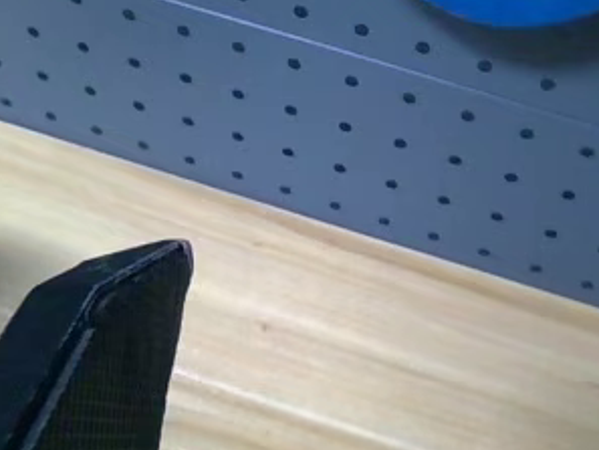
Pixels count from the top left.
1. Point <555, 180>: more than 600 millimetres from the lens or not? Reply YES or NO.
NO
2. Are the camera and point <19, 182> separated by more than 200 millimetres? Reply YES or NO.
YES
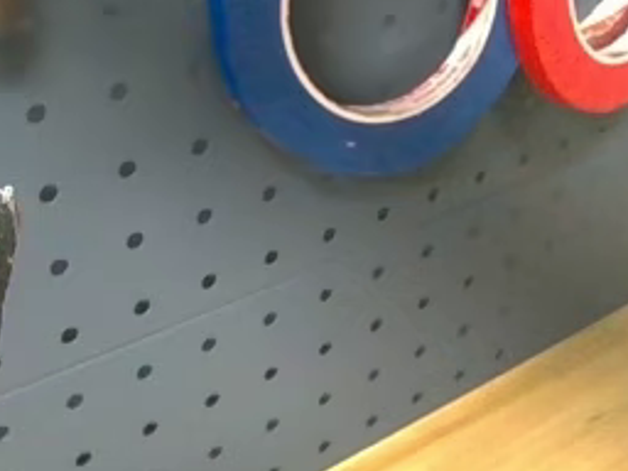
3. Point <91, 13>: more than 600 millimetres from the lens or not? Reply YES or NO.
NO
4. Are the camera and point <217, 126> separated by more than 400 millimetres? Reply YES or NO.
NO
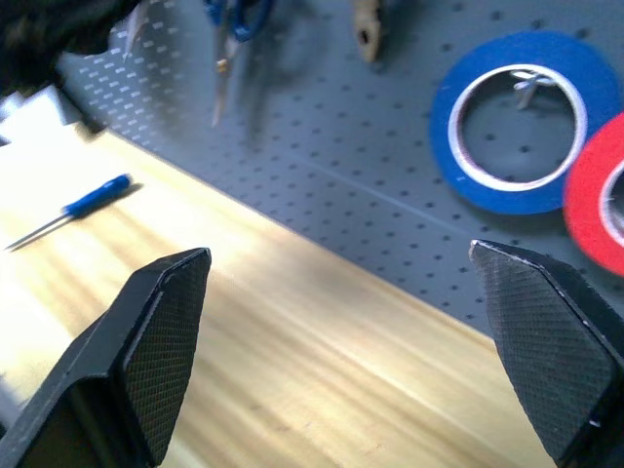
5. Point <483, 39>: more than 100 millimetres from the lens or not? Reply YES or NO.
YES
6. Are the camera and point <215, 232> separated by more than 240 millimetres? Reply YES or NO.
YES
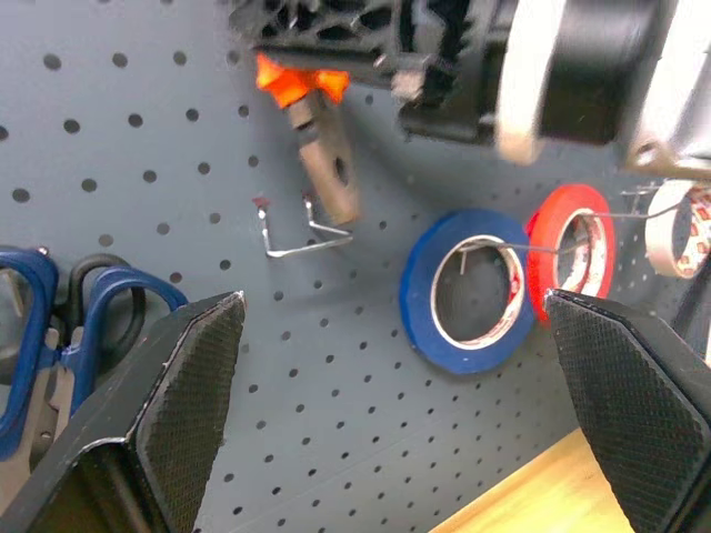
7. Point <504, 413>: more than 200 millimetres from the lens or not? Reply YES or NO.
YES
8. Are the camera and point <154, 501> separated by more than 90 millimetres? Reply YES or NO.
NO
